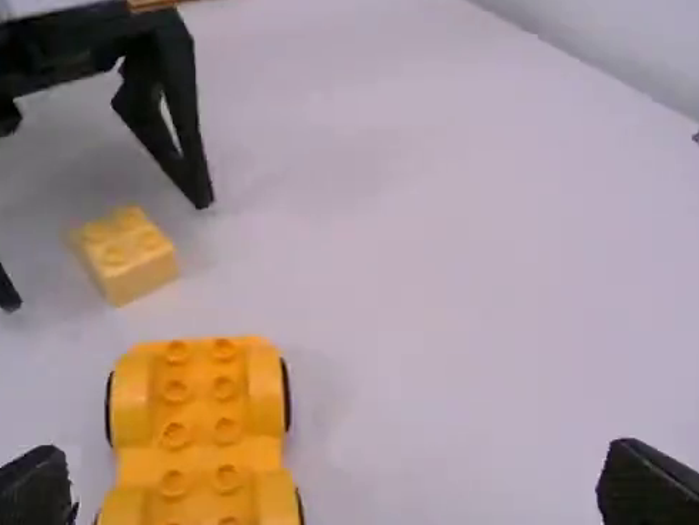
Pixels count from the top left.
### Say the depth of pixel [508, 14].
0.533 meters

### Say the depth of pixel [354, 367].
0.233 meters

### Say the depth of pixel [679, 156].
0.386 meters

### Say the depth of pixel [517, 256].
0.292 meters

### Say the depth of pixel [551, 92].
0.423 meters

